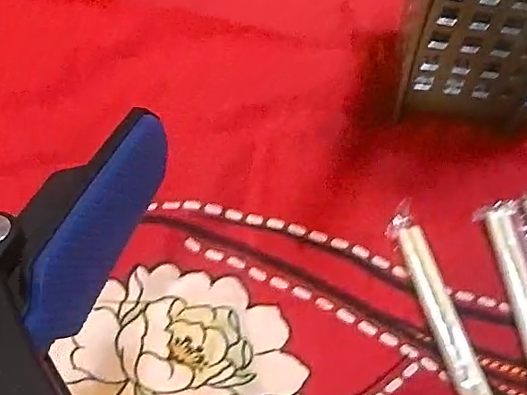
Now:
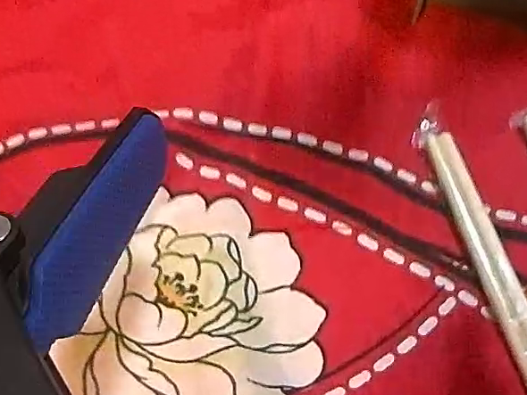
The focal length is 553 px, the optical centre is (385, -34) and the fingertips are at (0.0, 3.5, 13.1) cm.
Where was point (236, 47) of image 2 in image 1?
[236, 148]
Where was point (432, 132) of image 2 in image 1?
[403, 225]
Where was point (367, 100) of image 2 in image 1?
[349, 196]
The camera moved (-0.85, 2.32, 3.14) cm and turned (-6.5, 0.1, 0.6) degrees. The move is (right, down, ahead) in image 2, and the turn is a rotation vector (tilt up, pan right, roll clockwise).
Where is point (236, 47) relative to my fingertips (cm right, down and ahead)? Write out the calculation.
In image 1: (236, 148)
Lens distortion: too large to triangulate
Depth ≈ 20.1 cm
Right of the camera ≈ -5.6 cm
Down from the camera ≈ 3.1 cm
From the fingertips = (right, down, depth) - fingertips = (-5.6, 3.1, 20.1) - (0.0, 3.5, 13.1) = (-5.6, -0.4, 7.0) cm
Between the fingers? no
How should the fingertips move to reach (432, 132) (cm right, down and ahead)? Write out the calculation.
In image 1: (403, 225)
Lens distortion: large, but it mostly cancels out here
Without the rotation = (403, 225) rotated by (6.5, -0.1, -0.6) degrees = (404, 152)
Disparity in x = 404 - 432 = -28 px
Pixels from centre = 404 - 385 = 19 px
Depth = (focal length × move right - pixels from centre × move ahead) / disparity = (553 × (-0.85) - 19 × 3.14) / (-28) = (-470.05 - 59.66) / (-28) = -529.71 / (-28) = 18.9 cm
Right of the camera ≈ 1.7 cm
Down from the camera ≈ 5.9 cm
From the fingertips = (right, down, depth) - fingertips = (1.7, 5.9, 18.9) - (0.0, 3.5, 13.1) = (1.7, 2.4, 5.8) cm
Between the fingers? no
